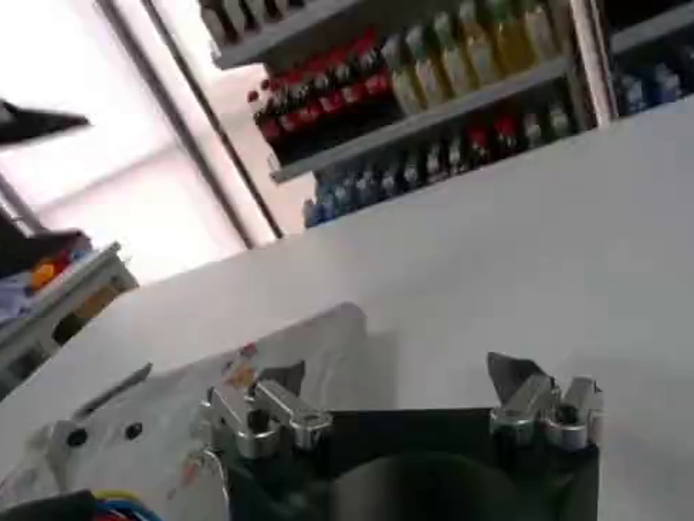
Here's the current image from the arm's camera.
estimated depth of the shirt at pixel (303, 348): 37.2 cm
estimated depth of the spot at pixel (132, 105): 222.3 cm
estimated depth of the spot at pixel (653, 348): 23.2 cm
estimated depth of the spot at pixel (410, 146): 153.9 cm
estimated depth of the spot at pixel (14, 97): 237.2 cm
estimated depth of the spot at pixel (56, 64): 222.4 cm
